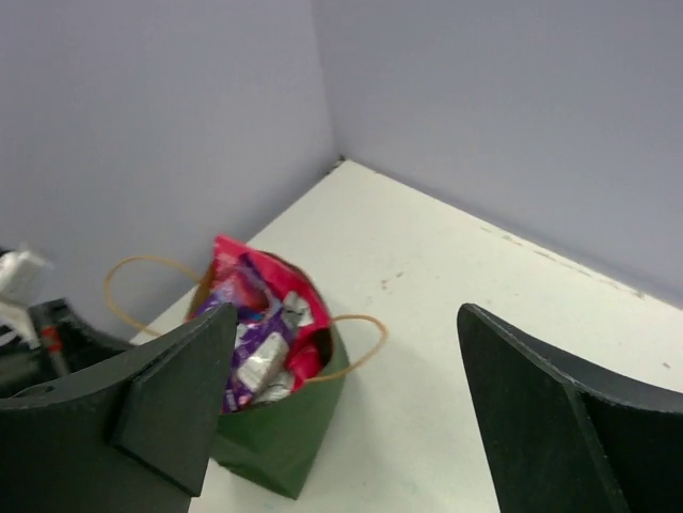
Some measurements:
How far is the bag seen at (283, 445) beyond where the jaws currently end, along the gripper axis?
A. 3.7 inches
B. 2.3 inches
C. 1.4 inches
B
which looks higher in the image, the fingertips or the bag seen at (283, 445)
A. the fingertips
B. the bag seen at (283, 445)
A
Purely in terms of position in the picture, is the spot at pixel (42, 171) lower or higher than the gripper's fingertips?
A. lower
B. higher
B
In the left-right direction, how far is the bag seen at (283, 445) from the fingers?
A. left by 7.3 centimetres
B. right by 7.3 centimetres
A
